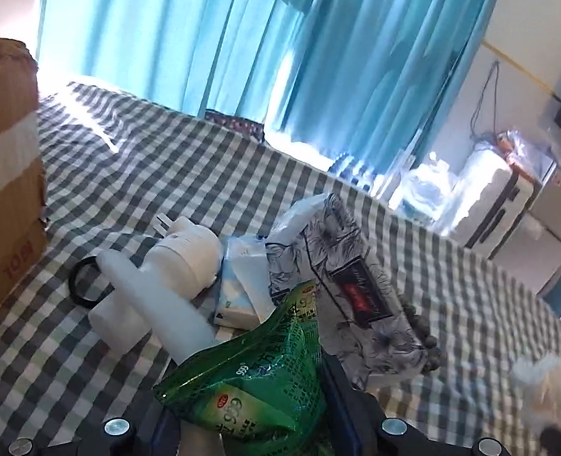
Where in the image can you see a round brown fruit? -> Not in view
Could you estimate how far the point at (386, 286) is from the camera? Roughly is fine. Spell it out. -> One hundred sixty-nine millimetres
Point to a green packet. -> (267, 395)
Estimate the distance from the camera to the white bottle. Roughly is fine. Spell it out. -> One hundred ninety-nine millimetres
